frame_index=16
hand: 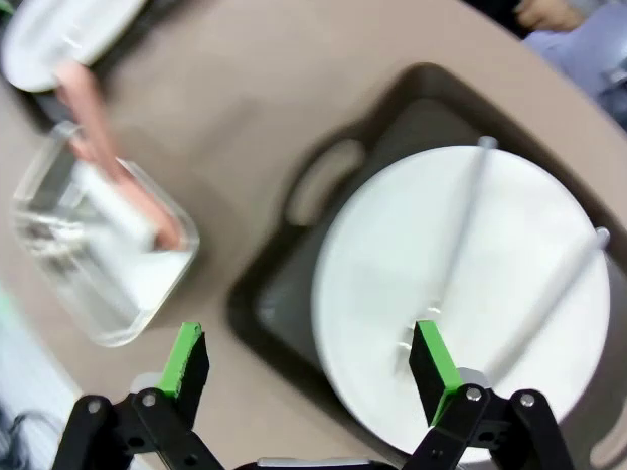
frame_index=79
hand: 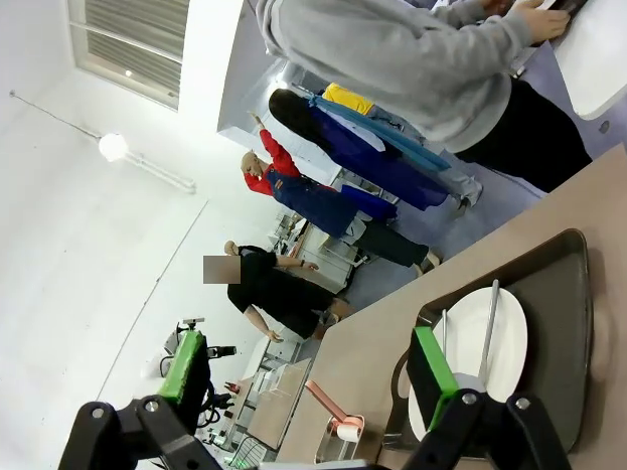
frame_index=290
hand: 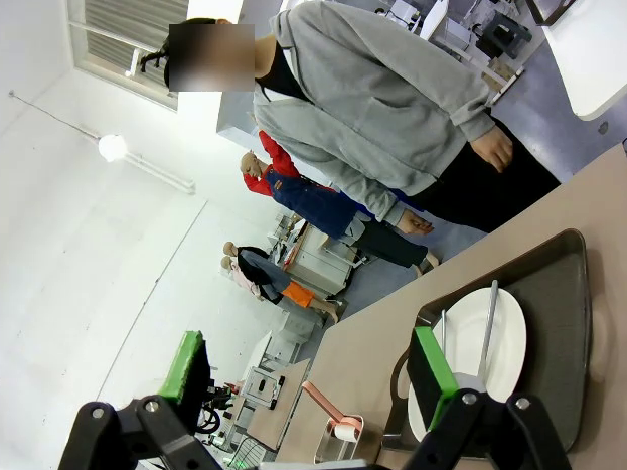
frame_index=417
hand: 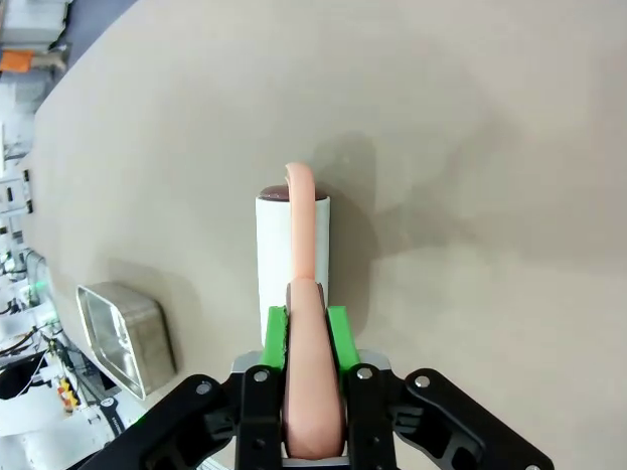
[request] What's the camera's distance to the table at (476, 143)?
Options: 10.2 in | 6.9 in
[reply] 6.9 in
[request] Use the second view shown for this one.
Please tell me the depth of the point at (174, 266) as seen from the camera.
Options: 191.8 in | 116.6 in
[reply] 191.8 in
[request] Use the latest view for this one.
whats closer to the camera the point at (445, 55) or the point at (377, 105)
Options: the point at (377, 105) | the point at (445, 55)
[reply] the point at (445, 55)
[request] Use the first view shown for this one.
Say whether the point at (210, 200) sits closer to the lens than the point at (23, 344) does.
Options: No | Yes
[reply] Yes
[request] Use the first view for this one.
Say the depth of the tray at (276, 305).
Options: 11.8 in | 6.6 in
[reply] 11.8 in
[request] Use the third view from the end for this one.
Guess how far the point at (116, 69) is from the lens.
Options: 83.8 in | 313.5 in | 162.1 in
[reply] 162.1 in
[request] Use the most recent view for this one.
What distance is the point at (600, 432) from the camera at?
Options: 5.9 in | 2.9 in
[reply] 5.9 in
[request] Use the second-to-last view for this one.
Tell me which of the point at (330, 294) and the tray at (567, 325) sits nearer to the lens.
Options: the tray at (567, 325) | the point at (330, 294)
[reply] the tray at (567, 325)
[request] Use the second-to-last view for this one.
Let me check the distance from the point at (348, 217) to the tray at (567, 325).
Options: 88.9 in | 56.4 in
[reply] 88.9 in
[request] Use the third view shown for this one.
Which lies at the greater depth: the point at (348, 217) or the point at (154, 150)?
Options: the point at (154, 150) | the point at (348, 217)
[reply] the point at (154, 150)
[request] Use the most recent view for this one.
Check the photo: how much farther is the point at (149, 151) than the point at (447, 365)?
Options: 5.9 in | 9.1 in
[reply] 5.9 in
